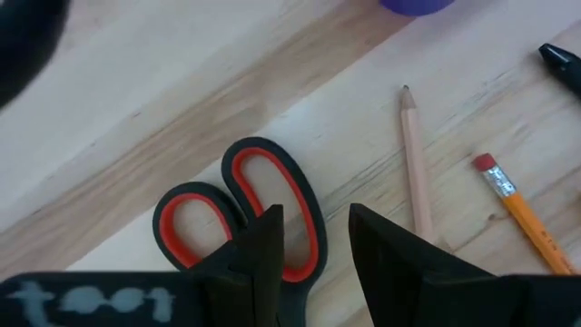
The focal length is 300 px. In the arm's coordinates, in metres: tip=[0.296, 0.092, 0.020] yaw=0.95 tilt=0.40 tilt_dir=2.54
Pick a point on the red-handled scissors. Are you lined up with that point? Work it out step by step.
Red-handled scissors: at (307, 202)
Spot straight below the gripper: (315, 211)
Error right in the picture ≈ -0.003 m
Error up in the picture ≈ 0.005 m
Picture right, in the arm's axes = (cos(yaw), sin(yaw)) = (cos(0.95), sin(0.95)) = (0.582, 0.813)
Picture up, in the arm's axes = (-sin(yaw), cos(yaw)) = (-0.813, 0.582)
Move = error right × picture right + error up × picture up = -0.003 × (0.582, 0.813) + 0.005 × (-0.813, 0.582) = (-0.006, 0.000) m
Target = tip + move = (0.296, 0.092) + (-0.006, 0.000) = (0.290, 0.092) m
Length of the move = √((-0.006)² + 0.000²) = 0.006 m
Lined up (within 0.02 m)? 0.006 < 0.02, so yes
